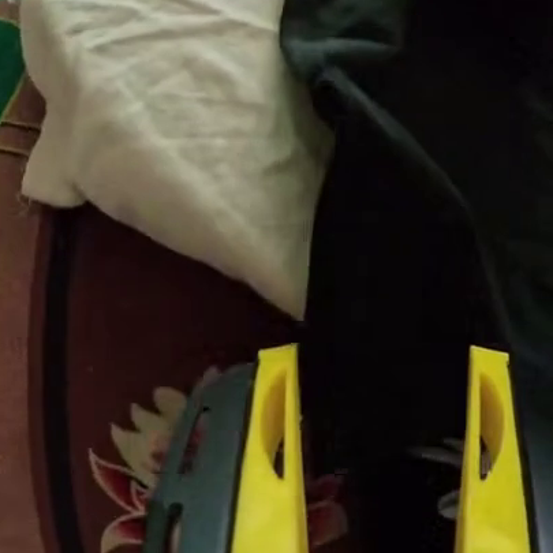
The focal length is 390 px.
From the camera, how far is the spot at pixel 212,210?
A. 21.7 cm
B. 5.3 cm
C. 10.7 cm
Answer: A
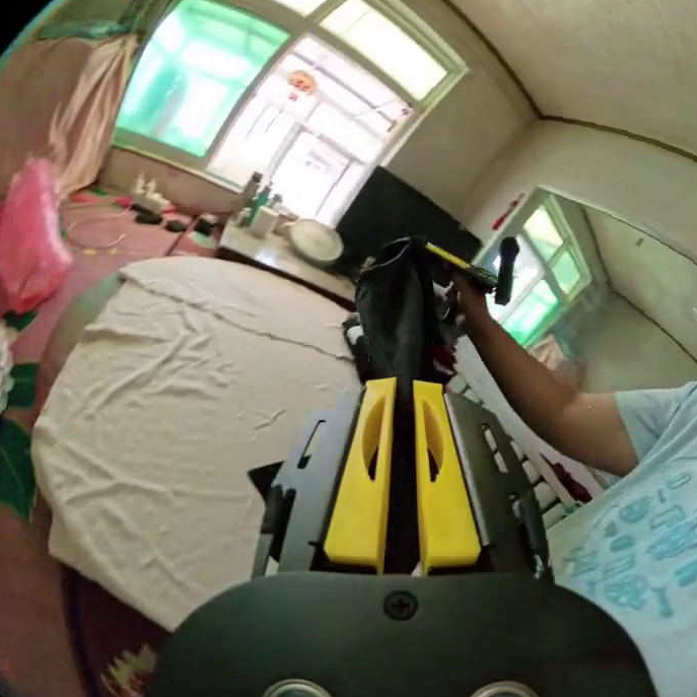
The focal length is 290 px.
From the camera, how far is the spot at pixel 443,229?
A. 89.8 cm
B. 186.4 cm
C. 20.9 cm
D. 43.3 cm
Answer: B
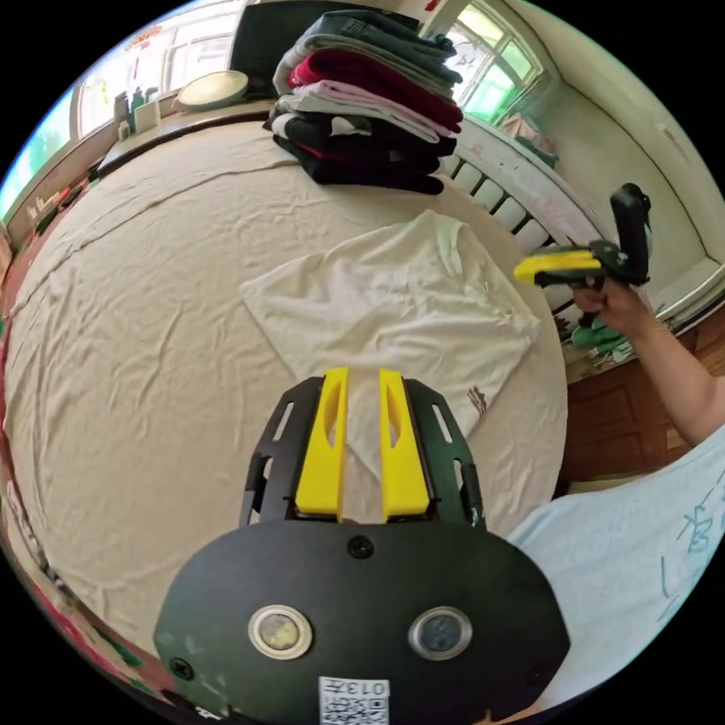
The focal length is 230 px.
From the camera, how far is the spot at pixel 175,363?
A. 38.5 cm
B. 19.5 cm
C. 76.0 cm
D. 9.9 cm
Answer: B
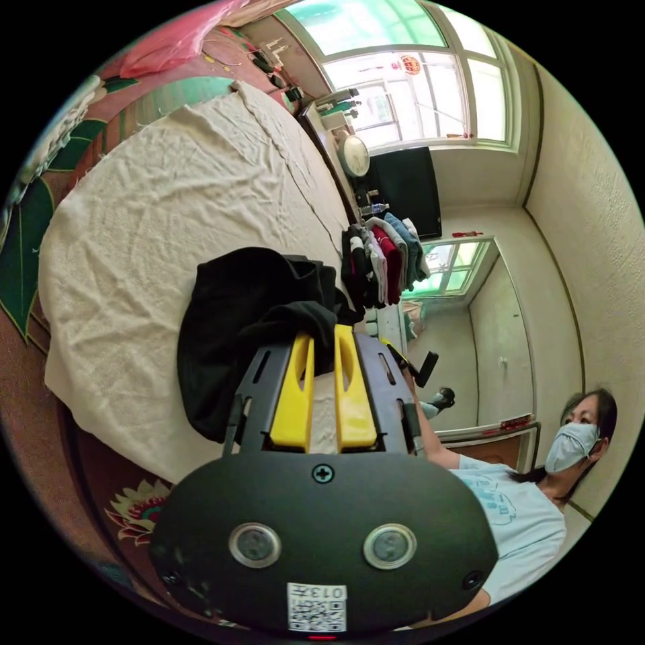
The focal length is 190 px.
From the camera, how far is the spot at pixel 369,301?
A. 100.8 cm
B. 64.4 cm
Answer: A
